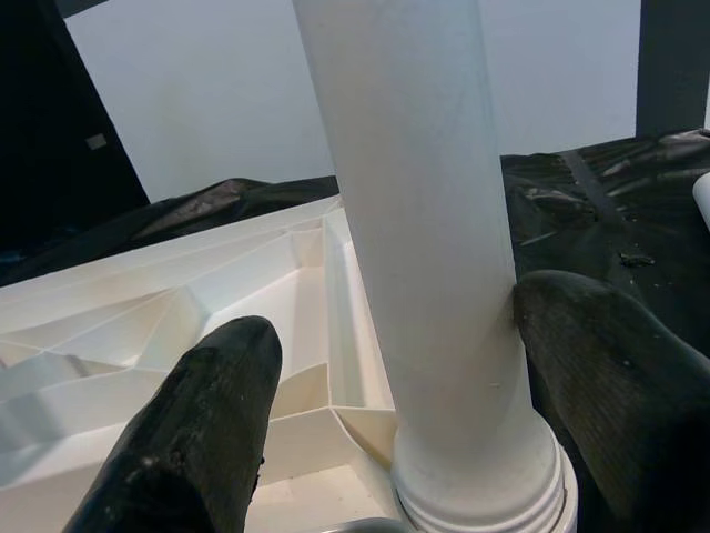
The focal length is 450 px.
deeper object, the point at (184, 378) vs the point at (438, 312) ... point at (438, 312)
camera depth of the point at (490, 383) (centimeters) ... 10.1
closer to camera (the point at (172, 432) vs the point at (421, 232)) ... point at (172, 432)
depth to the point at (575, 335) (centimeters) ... 7.4
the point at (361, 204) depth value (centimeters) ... 9.2
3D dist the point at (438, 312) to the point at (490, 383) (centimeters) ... 2.2
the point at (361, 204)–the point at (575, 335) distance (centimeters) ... 4.6
